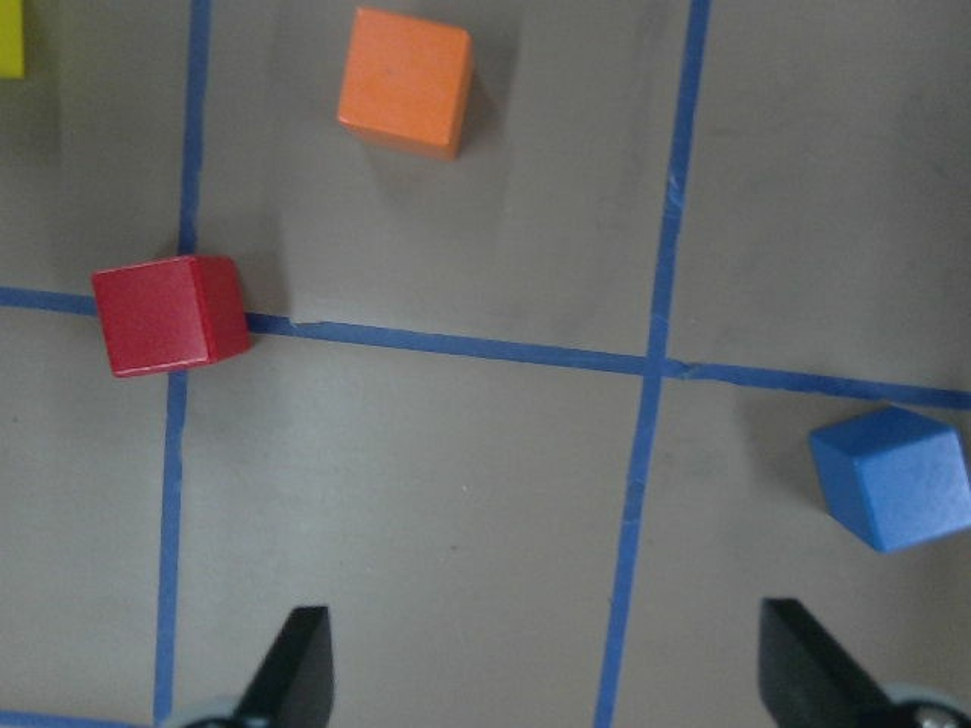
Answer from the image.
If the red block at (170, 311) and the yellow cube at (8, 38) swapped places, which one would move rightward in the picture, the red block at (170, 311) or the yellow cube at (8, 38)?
The yellow cube
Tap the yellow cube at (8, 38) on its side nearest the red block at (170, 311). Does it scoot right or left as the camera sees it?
Left
